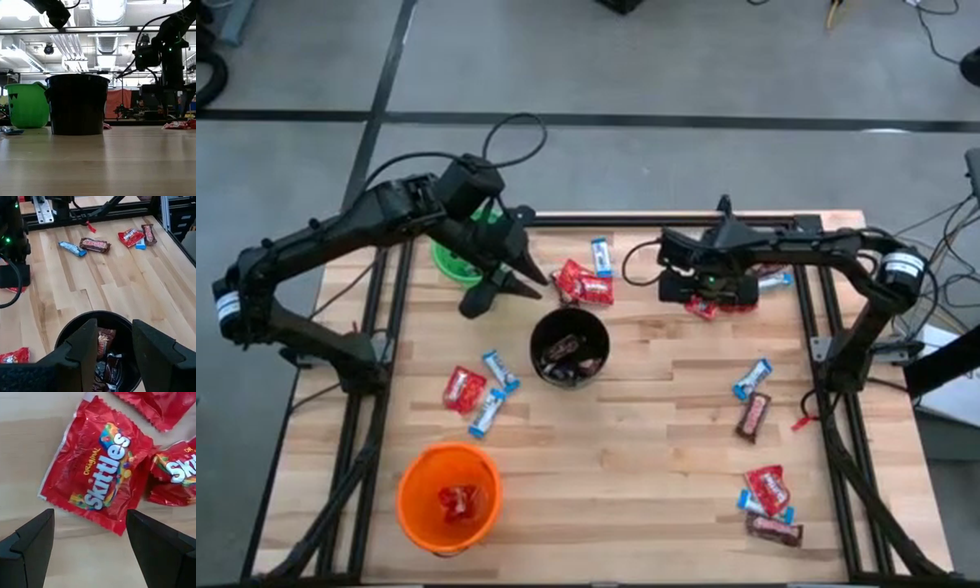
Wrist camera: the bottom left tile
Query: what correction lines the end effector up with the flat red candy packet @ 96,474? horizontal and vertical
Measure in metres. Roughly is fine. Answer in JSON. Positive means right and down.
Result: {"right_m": 0.00, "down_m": -0.02}
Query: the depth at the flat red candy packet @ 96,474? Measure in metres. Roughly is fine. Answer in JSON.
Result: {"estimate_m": 0.12}
